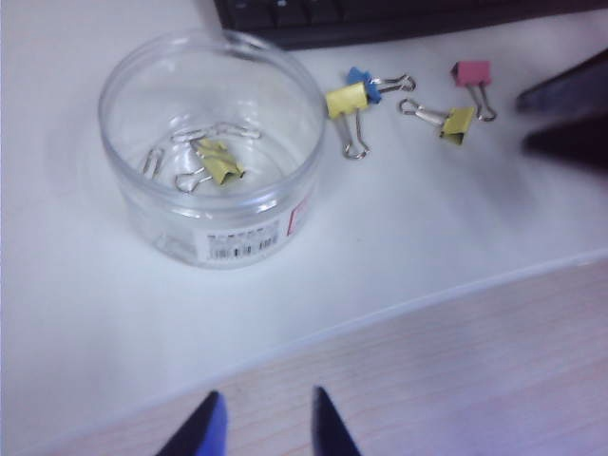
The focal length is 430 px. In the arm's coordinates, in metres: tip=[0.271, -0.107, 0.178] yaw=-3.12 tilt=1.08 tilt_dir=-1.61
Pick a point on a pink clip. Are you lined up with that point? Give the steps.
Pink clip: at (469, 73)
Where the gripper would land if it went straight down: (257, 453)
Error right in the image ≈ 0.130 m
Error up in the image ≈ 0.248 m
Image right, in the arm's axes = (cos(yaw), sin(yaw)) = (cos(-3.12), sin(-3.12)) = (-1.000, -0.022)
Image up, in the arm's axes = (-sin(yaw), cos(yaw)) = (0.022, -1.000)
Move = error right × image right + error up × image up = 0.130 × (-1.000, -0.022) + 0.248 × (0.022, -1.000) = (-0.125, -0.251) m
Goal = tip + move = (0.271, -0.107) + (-0.125, -0.251) = (0.146, -0.358) m
Distance to move = √((-0.125)² + (-0.251)²) = 0.280 m
Lined up (within 0.02 m)? 0.280 ≥ 0.02, so no
